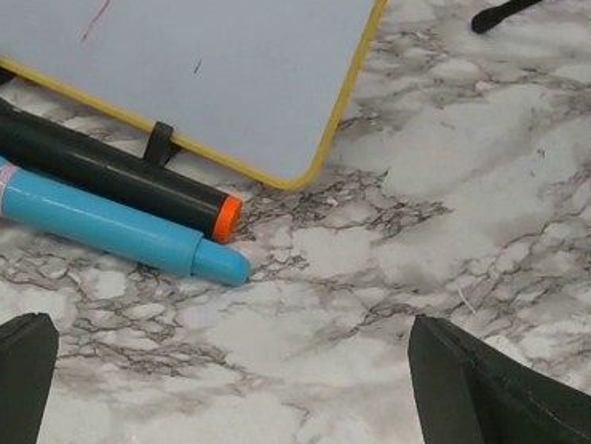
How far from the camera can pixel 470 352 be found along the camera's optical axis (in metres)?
0.12

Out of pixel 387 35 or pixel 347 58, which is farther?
pixel 387 35

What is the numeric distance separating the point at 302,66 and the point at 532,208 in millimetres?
216

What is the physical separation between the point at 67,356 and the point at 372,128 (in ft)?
0.95

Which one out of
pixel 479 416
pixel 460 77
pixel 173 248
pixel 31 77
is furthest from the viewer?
pixel 460 77

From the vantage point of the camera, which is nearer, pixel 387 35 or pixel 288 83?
pixel 288 83

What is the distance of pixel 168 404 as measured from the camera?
377 mm

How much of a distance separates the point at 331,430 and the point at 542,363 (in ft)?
0.51

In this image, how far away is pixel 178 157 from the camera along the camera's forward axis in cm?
47.2

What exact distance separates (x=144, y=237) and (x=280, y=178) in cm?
10.2

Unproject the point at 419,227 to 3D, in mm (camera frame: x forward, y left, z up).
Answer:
(470, -91, -5)

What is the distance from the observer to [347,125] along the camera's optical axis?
51.1cm

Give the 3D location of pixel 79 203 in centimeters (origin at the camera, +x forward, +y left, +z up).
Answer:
(40.3, 14.2, 1.2)

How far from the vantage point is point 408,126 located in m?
0.52

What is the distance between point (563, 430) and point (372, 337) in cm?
34.4

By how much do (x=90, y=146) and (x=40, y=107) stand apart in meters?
0.09

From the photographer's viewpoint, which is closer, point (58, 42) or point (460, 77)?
point (58, 42)

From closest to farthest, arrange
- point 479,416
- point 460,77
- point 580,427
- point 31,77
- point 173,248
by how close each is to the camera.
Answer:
point 580,427 → point 479,416 → point 173,248 → point 31,77 → point 460,77

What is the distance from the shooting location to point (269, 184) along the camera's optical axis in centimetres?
44.0

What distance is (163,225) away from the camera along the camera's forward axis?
40.8 cm

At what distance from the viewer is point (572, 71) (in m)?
0.58

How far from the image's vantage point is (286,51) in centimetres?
41.1

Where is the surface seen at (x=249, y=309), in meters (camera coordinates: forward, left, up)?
(0.417, 0.031, -0.058)
